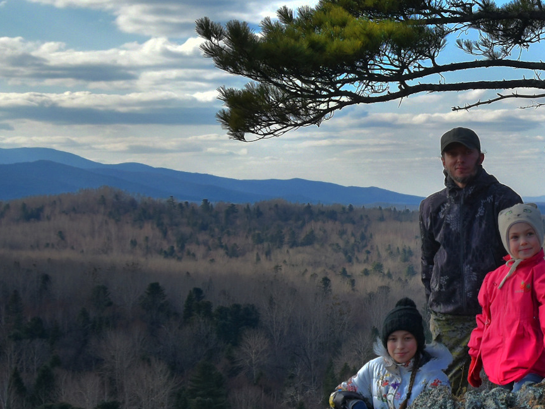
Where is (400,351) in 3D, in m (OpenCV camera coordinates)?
(0.79, 0.90, 4.40)

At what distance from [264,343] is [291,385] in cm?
815

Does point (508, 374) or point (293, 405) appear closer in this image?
point (508, 374)

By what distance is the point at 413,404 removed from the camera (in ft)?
12.6

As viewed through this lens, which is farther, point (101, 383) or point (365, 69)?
point (101, 383)

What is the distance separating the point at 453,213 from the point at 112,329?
5949cm

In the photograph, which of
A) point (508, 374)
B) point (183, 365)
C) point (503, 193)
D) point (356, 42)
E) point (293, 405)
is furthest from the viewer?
point (183, 365)

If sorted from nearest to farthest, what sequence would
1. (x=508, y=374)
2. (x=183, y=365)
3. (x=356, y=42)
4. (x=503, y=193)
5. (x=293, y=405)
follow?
(x=508, y=374) < (x=503, y=193) < (x=356, y=42) < (x=293, y=405) < (x=183, y=365)

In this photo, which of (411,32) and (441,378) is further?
(411,32)

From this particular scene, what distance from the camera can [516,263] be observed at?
407 cm

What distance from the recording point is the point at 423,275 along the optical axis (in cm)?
571

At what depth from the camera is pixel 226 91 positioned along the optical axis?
8323mm

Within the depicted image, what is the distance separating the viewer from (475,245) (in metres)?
5.18

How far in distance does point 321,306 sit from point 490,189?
67572mm

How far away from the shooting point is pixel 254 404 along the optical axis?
48791 millimetres

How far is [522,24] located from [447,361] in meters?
5.93

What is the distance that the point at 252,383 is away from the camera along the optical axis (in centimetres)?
5355

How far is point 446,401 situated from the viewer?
373 centimetres

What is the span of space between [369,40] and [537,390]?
4965mm

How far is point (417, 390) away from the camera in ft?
14.1

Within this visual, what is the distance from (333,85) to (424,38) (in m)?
1.13

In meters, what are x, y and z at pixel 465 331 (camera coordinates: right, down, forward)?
(1.44, 0.94, 5.32)

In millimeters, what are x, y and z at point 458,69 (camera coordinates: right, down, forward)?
(2186, -1577, 8639)
